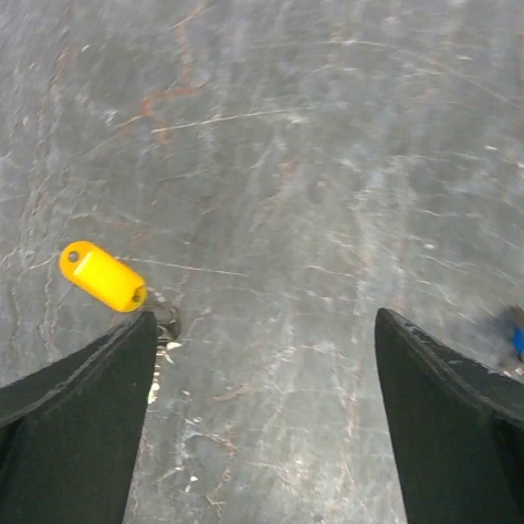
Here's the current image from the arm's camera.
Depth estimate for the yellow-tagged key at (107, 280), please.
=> 24.8 cm
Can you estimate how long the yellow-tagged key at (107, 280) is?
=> 4.9 cm
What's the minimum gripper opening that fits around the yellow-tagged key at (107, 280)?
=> 2.2 cm
